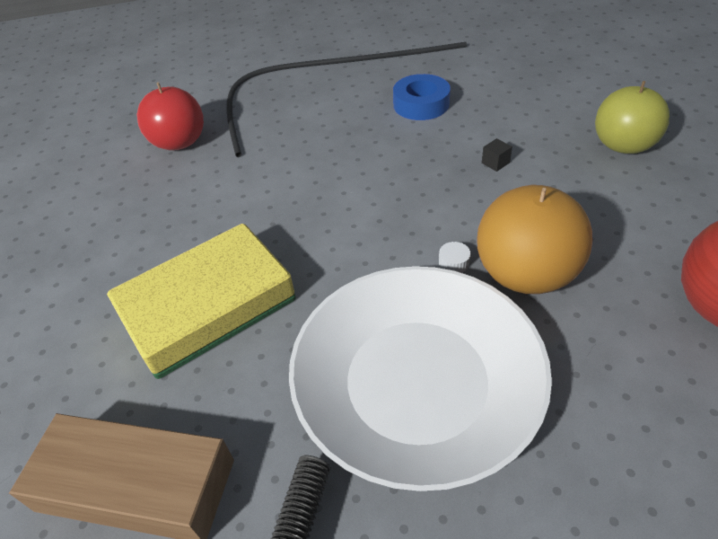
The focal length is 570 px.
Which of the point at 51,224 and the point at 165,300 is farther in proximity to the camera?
the point at 51,224

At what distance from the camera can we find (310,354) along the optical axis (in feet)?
1.227

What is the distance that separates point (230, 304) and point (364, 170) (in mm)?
204

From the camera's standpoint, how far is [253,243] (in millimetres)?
433

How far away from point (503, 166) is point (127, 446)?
0.382m

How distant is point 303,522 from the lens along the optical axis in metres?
0.300

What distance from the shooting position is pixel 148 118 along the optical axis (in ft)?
1.752

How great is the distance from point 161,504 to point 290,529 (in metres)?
0.070

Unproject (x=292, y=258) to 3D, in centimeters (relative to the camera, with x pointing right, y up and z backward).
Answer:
(-5.4, 0.9, -46.1)

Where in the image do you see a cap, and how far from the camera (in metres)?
[454, 257], 0.433 metres

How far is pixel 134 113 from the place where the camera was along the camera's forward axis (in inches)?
24.73

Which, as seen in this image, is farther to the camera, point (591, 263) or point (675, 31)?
point (675, 31)

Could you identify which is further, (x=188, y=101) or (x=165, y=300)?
(x=188, y=101)

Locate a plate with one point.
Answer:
(420, 378)

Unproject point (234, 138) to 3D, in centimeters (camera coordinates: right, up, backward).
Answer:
(-12.5, 13.1, -57.0)

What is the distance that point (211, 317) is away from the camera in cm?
38.8

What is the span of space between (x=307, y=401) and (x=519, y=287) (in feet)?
0.538

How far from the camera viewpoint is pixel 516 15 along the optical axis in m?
0.723

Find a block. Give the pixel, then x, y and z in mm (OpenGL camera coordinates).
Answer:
(126, 477), at (-128, -115, -313)

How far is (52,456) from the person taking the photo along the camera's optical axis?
325 millimetres
